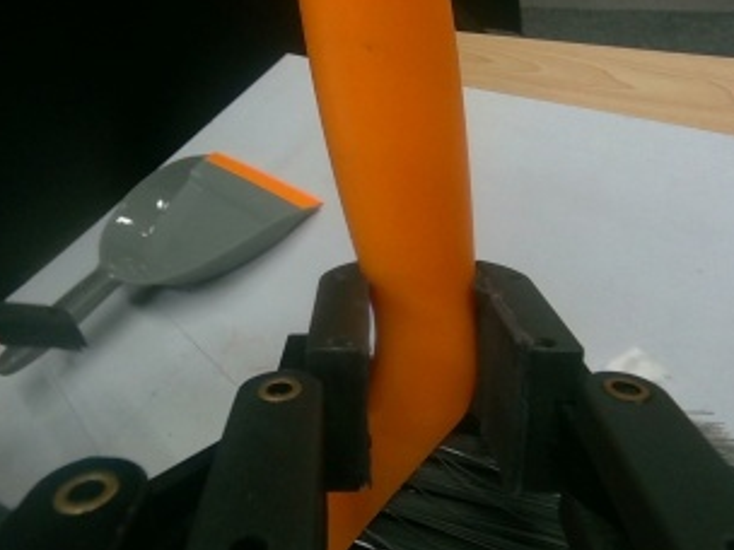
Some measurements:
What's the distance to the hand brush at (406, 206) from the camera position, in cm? About 8.6 cm.
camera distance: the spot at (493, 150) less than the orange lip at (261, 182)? Yes.
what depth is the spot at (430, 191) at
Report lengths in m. About 0.086 m.
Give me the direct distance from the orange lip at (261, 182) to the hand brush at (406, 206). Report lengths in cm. About 39.1 cm.
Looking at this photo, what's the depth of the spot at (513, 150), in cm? About 36.8 cm.
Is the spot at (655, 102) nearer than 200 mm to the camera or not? No.
